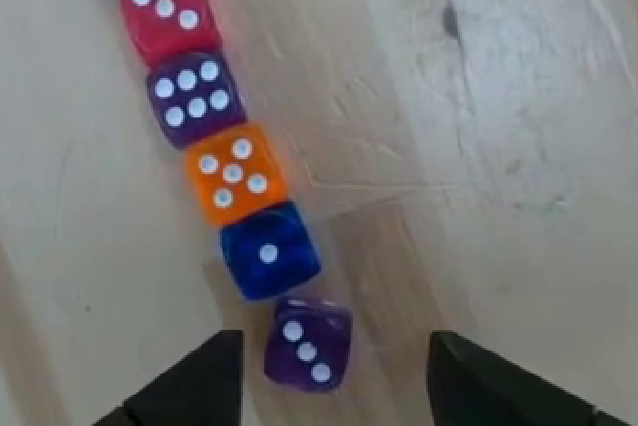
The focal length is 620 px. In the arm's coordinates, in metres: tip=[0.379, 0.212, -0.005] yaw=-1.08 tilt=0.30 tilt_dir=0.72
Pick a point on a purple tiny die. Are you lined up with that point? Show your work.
Purple tiny die: at (308, 342)
Spot straight below the gripper: (340, 353)
Error right in the picture ~ -0.005 m
Error up in the picture ~ 0.003 m
Picture right, in the arm's axes = (cos(yaw), sin(yaw)) = (cos(-1.08), sin(-1.08)) = (0.471, -0.882)
Picture up, in the arm's axes = (-sin(yaw), cos(yaw)) = (0.882, 0.471)
Move = error right * picture right + error up * picture up = -0.005 * (0.471, -0.882) + 0.003 * (0.882, 0.471) = (0.000, 0.006) m
Goal = tip + move = (0.379, 0.212) + (0.000, 0.006) = (0.379, 0.218) m
Length of the move = sqrt(0.000**2 + 0.006**2) = 0.006 m
Lined up (within 0.02 m)? 0.006 < 0.02, so yes
